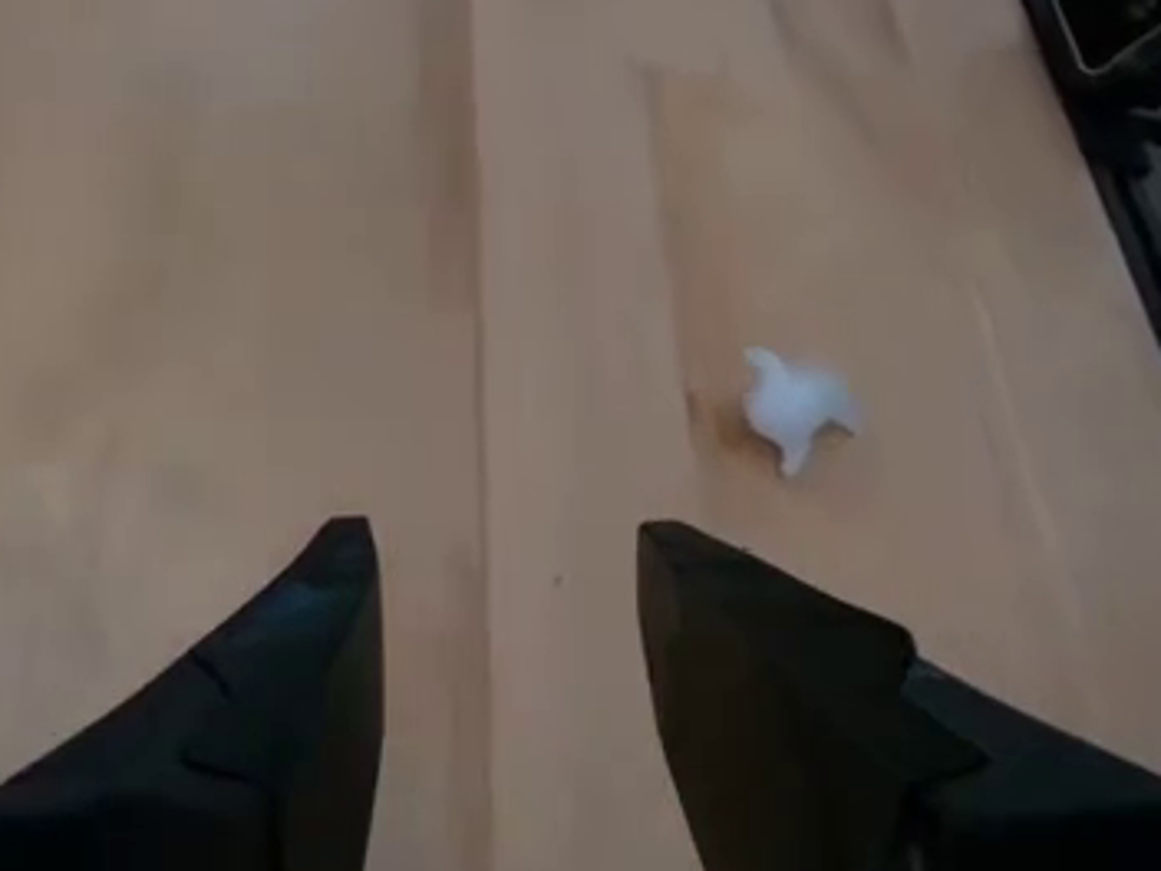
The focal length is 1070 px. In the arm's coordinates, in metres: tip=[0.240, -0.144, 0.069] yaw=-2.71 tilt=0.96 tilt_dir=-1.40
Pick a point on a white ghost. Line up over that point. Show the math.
White ghost: at (796, 400)
Spot straight below the gripper: (333, 756)
Error right in the picture ≈ 0.096 m
Error up in the picture ≈ 0.079 m
Picture right, in the arm's axes = (cos(yaw), sin(yaw)) = (cos(-2.71), sin(-2.71)) = (-0.908, -0.418)
Picture up, in the arm's axes = (-sin(yaw), cos(yaw)) = (0.418, -0.908)
Move = error right × picture right + error up × picture up = 0.096 × (-0.908, -0.418) + 0.079 × (0.418, -0.908) = (-0.054, -0.112) m
Target = tip + move = (0.240, -0.144) + (-0.054, -0.112) = (0.186, -0.256) m
Length of the move = √((-0.054)² + (-0.112)²) = 0.124 m
Lined up already (within 0.02 m)? 0.124 ≥ 0.02, so no
